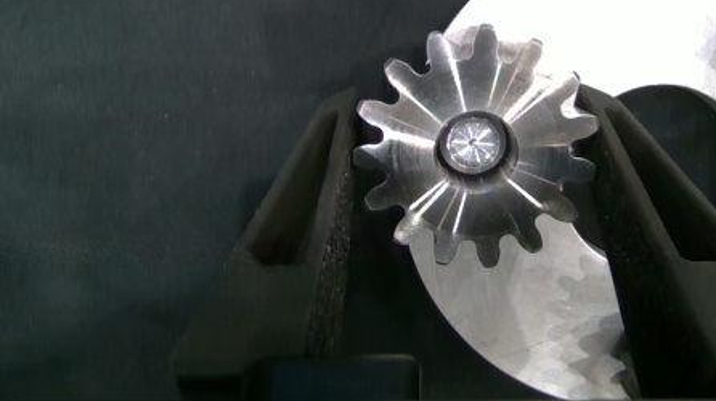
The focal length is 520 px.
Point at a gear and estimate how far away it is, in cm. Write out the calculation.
Location: (484, 122)
Endpoints: (468, 240), (484, 24)
Apparent span = √((484 − 468)² + (240 − 24)²) = 217 px
Actual span ≈ 4.3 cm
Distance = focal length × actual span / apparent span = 520 × 4.3 / 217 = 10.3 cm
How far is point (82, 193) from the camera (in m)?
0.145
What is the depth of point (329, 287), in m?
0.083
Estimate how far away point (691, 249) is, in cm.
8.4
